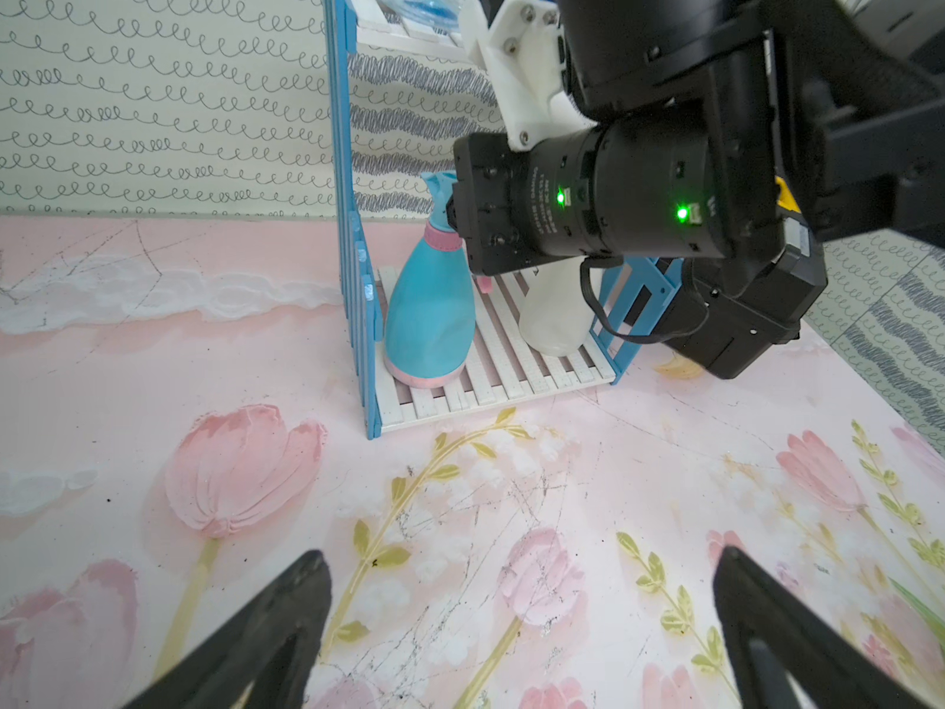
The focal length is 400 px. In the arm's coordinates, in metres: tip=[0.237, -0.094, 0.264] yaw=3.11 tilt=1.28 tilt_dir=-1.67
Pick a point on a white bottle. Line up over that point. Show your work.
White bottle: pixel (554, 323)
Spot straight below the gripper: (439, 707)
Gap right in the image ≈ 0.077 m
Gap up in the image ≈ 0.299 m
Image right, in the arm's axes = (cos(yaw), sin(yaw)) = (cos(3.11), sin(3.11)) = (-1.000, 0.032)
Image up, in the arm's axes = (-sin(yaw), cos(yaw)) = (-0.032, -1.000)
Move = gap right × image right + gap up × image up = 0.077 × (-1.000, 0.032) + 0.299 × (-0.032, -1.000) = (-0.087, -0.297) m
New position = tip + move = (0.237, -0.094) + (-0.087, -0.297) = (0.150, -0.391) m
Distance to move = √((-0.087)² + (-0.297)²) = 0.309 m
Lined up before moving (within 0.02 m)? 0.309 ≥ 0.02, so no
